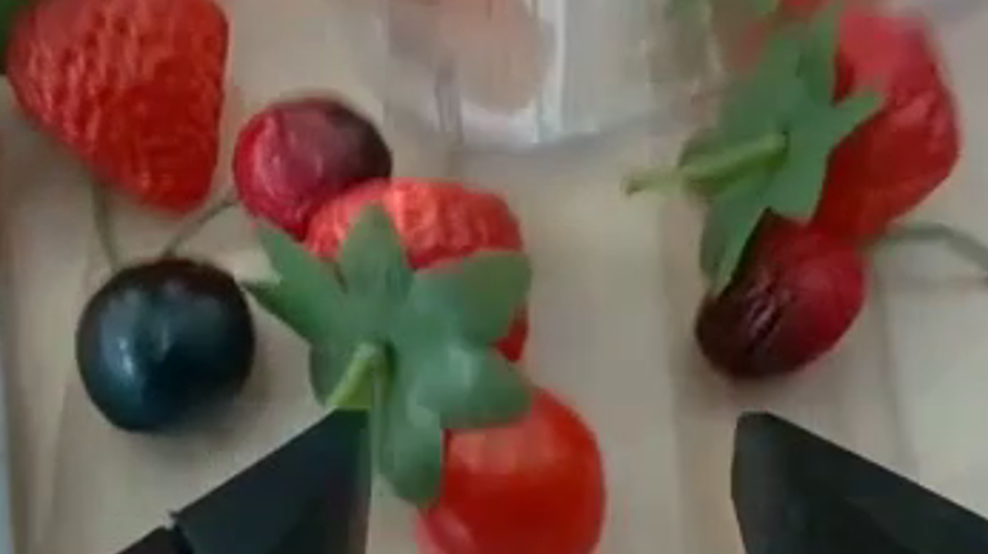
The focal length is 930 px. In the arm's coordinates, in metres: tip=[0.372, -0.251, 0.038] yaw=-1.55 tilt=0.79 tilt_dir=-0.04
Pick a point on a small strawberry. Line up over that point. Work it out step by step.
Small strawberry: pixel (432, 218)
Where the gripper would land: (554, 452)
Gap right in the picture ≈ -0.014 m
Gap up in the picture ≈ 0.028 m
Picture right, in the arm's axes = (cos(yaw), sin(yaw)) = (cos(-1.55), sin(-1.55)) = (0.021, -1.000)
Picture up, in the arm's axes = (-sin(yaw), cos(yaw)) = (1.000, 0.021)
Move = gap right * picture right + gap up * picture up = -0.014 * (0.021, -1.000) + 0.028 * (1.000, 0.021) = (0.028, 0.015) m
New position = tip + move = (0.372, -0.251) + (0.028, 0.015) = (0.400, -0.236) m
Length of the move = sqrt(0.028^2 + 0.015^2) = 0.032 m
Lined up already (within 0.02 m)? 0.032 >= 0.02, so no
